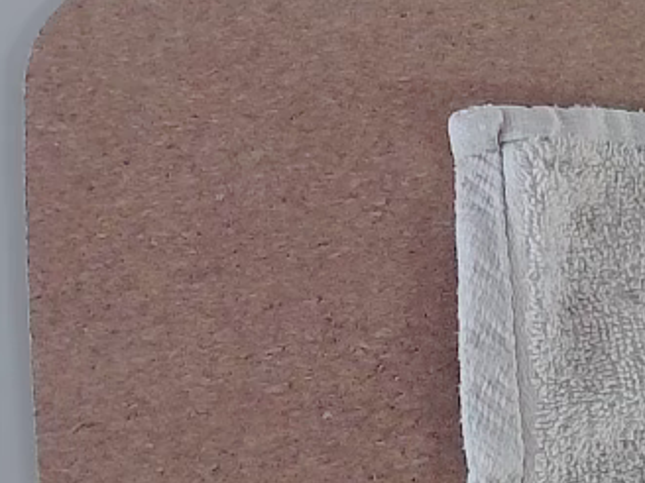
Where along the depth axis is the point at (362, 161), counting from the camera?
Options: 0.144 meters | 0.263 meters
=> 0.263 meters
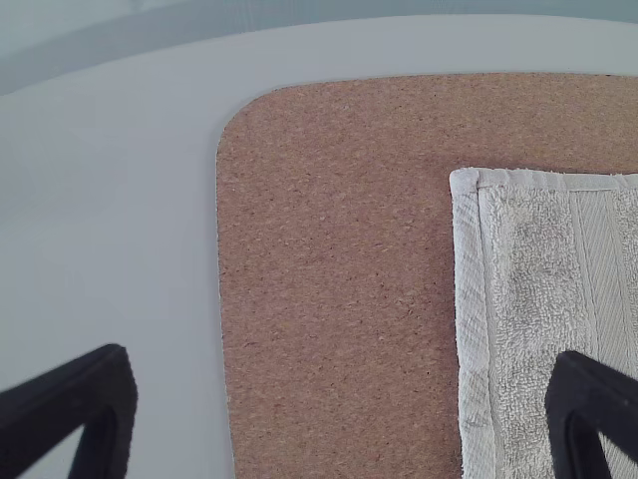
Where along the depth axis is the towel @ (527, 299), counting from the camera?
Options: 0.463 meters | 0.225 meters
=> 0.225 meters
